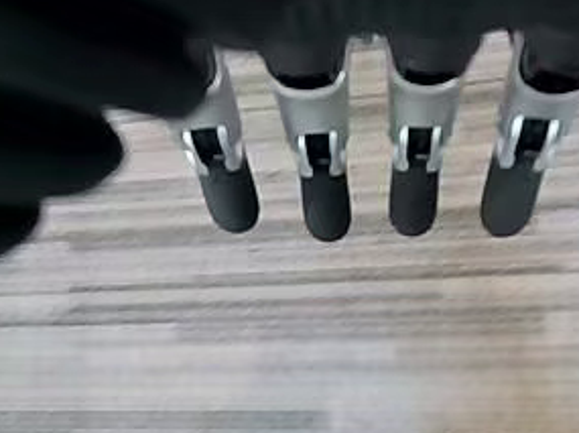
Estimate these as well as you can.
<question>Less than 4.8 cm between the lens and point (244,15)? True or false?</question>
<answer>false</answer>
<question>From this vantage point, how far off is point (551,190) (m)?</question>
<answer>Close to 0.564 m.</answer>
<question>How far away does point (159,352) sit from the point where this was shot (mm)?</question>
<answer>Point (159,352) sits about 648 mm away.</answer>
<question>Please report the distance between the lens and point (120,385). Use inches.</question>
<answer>Depth: 25.8 in.</answer>
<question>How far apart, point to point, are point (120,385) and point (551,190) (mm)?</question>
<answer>approx 459 mm</answer>
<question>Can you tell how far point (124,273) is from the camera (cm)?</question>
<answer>I'd estimate 67.5 cm.</answer>
